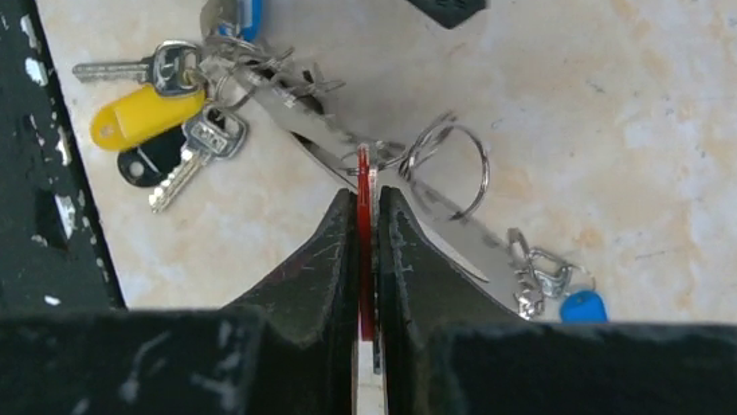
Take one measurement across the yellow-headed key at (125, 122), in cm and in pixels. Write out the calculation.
Actual size ≈ 3.9 cm
Opposite edges: (92, 139), (178, 96)
Size in the image = √((178 − 92)² + (139 − 96)²) = 96 px
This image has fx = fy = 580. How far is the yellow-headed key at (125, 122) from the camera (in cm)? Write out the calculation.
Distance = focal length × actual size ÷ size in the image = 580 × 3.9 ÷ 96 = 23.6 cm
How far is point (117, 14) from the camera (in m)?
0.242
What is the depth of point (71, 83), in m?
0.240
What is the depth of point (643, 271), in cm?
28.1
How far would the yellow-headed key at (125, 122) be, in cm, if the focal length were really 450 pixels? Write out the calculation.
Distance = focal length × actual size ÷ size in the image = 450 × 3.9 ÷ 96 = 18.3 cm
